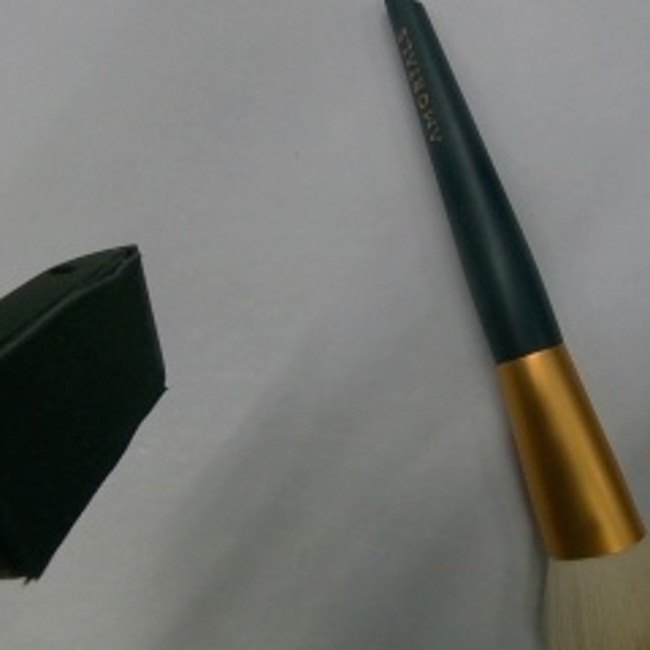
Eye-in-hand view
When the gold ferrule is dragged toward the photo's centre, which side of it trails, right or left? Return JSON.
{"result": "right"}

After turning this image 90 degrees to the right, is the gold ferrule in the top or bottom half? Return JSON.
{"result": "bottom"}

